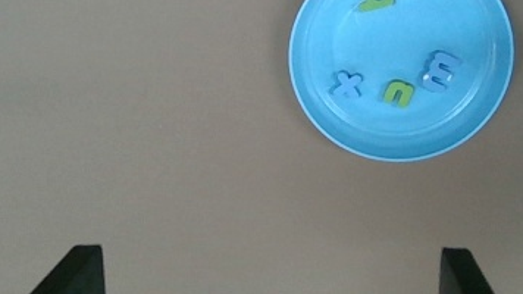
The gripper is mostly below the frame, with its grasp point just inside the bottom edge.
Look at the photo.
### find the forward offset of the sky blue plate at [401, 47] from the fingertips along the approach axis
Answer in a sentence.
For the fingertips to be even with the sky blue plate at [401, 47], the arm must advance 37.0 centimetres.

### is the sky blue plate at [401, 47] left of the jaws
nope

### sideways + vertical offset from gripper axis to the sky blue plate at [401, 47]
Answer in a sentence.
To center the sky blue plate at [401, 47] on the tool axis, the gripper moves 9.7 centimetres to the right and 4.6 centimetres up.

